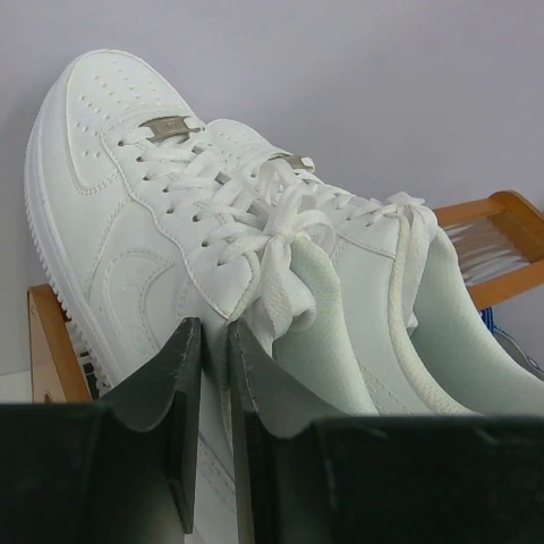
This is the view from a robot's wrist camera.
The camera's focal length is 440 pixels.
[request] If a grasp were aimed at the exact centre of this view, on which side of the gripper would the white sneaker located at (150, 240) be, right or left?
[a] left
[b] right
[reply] a
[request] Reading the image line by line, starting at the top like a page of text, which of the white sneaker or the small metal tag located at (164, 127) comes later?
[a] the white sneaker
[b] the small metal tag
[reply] a
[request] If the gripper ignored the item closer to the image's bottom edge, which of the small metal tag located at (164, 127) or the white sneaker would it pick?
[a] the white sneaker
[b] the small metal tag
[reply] b
